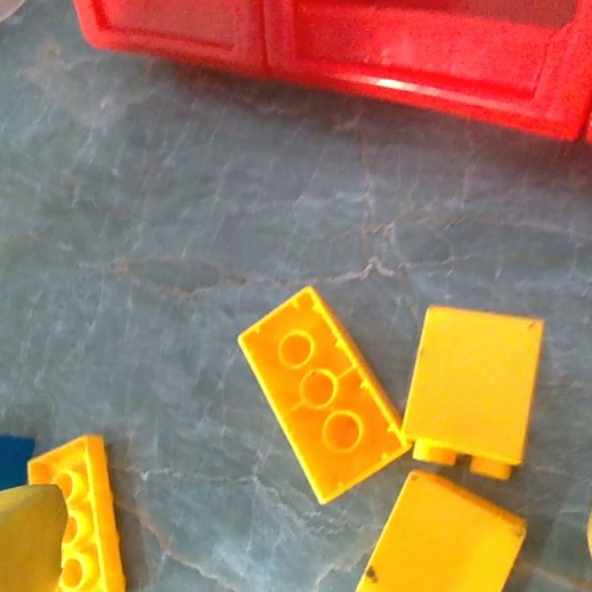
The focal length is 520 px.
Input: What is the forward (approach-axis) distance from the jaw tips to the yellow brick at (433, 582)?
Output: 0.02 m
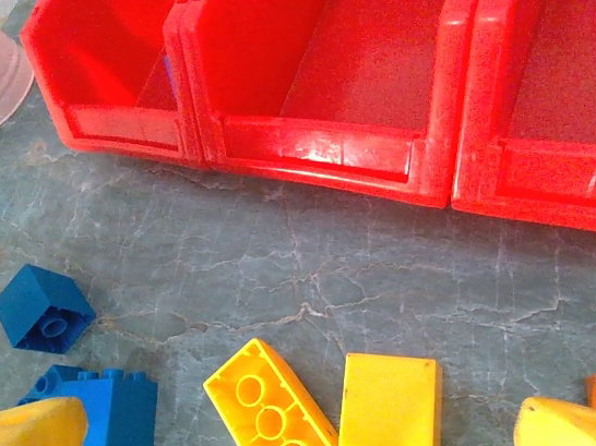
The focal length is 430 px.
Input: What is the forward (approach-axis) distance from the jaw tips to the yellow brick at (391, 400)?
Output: 0.04 m
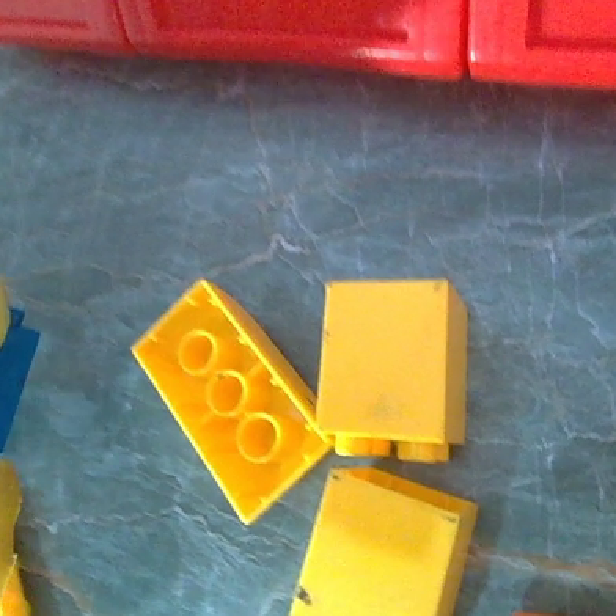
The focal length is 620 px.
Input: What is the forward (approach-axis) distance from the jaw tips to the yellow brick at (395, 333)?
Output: 0.06 m
